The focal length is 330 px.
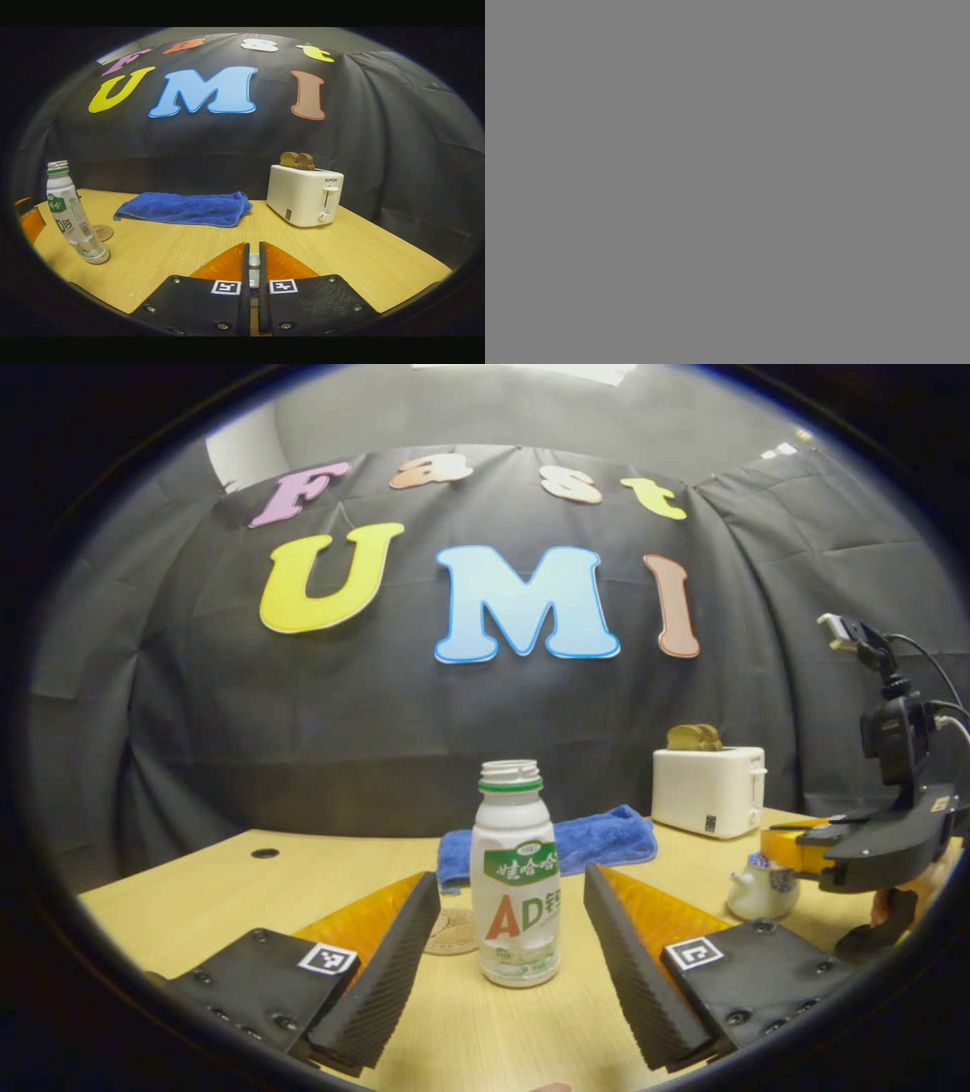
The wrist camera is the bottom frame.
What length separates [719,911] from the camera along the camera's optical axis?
8.39 inches

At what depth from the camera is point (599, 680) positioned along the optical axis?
60.3 centimetres

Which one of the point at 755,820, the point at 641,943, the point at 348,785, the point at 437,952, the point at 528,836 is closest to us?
the point at 641,943

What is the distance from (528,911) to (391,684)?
527mm

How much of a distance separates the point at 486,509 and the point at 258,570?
0.621 meters

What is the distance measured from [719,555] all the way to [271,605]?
121.7 cm

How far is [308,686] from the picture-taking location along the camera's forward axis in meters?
0.603

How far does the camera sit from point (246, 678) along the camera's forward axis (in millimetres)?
602

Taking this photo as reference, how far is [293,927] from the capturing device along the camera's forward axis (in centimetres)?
24.4

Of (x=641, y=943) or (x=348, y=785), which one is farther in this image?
(x=348, y=785)

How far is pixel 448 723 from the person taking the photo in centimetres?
59.8

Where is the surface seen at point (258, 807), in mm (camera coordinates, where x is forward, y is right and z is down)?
(599, -531, 207)

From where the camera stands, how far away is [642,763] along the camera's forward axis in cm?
60.0

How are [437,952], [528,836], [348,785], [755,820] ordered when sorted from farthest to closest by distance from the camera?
[348,785] → [755,820] → [437,952] → [528,836]

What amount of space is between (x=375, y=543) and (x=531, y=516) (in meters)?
0.377

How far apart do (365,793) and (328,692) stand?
0.241 metres

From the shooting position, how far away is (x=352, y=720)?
1.967ft

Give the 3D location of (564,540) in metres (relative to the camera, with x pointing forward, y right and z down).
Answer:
(0.613, 0.177, -0.494)

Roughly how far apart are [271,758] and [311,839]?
0.220m

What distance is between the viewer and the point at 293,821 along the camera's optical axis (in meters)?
0.598

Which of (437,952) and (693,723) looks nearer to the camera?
(437,952)

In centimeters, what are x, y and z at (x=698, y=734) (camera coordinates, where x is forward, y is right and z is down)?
(50.9, 39.8, 1.2)

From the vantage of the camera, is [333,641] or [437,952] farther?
[333,641]
